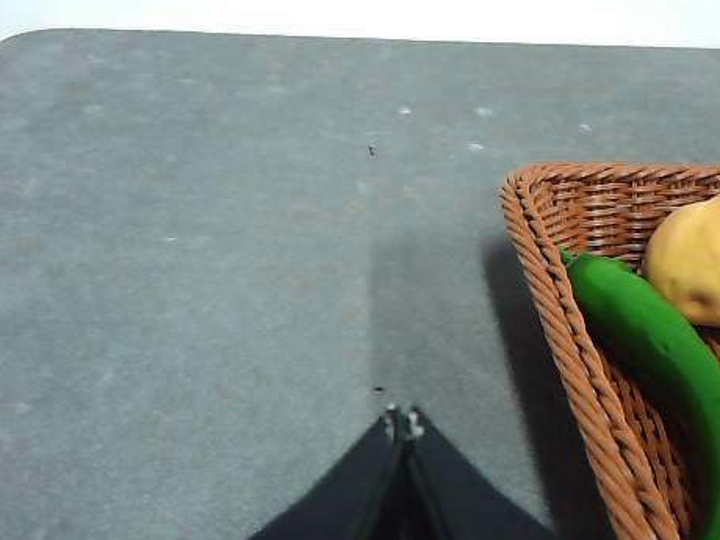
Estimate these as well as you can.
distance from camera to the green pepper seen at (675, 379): 25.9 cm.
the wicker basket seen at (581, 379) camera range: 21.4 cm.
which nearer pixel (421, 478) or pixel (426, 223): Pixel (421, 478).
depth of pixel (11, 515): 24.9 cm.
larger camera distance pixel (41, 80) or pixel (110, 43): Pixel (110, 43).
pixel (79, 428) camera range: 28.3 cm.
